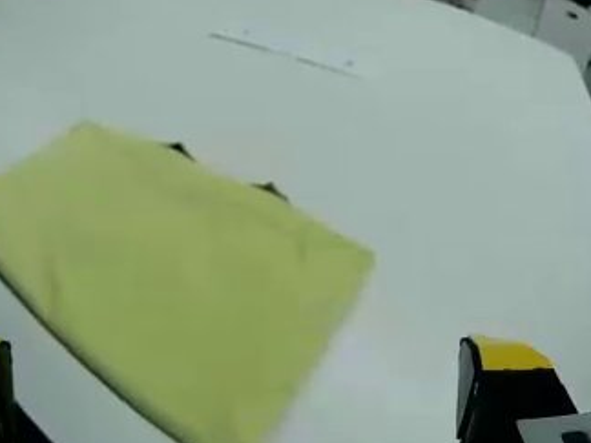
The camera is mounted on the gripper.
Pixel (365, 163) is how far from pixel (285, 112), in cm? 12.5cm
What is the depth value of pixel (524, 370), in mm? 87mm
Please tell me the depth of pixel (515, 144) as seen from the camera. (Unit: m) 0.471m
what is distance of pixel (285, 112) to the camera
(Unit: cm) 46.6cm
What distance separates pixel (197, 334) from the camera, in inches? 10.4in
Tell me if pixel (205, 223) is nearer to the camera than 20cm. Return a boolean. false
